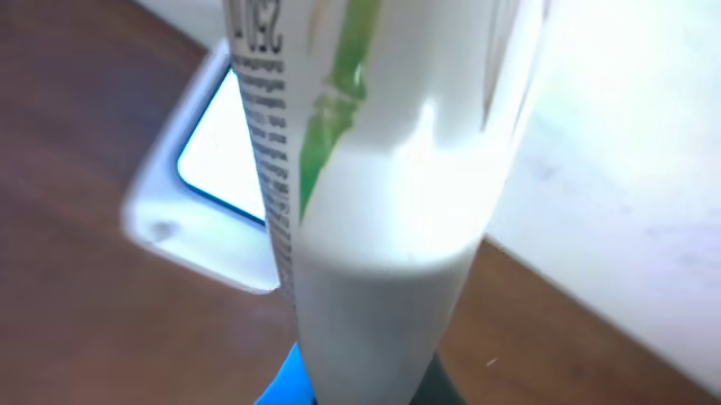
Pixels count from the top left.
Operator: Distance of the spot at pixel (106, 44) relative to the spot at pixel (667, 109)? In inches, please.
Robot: 13.3 in
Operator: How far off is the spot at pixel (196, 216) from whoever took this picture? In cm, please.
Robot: I'd estimate 18.0 cm.
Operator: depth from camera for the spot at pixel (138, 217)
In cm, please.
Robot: 20.1 cm from the camera.
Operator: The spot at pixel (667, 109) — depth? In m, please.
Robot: Its depth is about 0.188 m.
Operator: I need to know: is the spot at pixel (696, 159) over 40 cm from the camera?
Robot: No.
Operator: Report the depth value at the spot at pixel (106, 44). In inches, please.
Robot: The depth is 9.5 in.
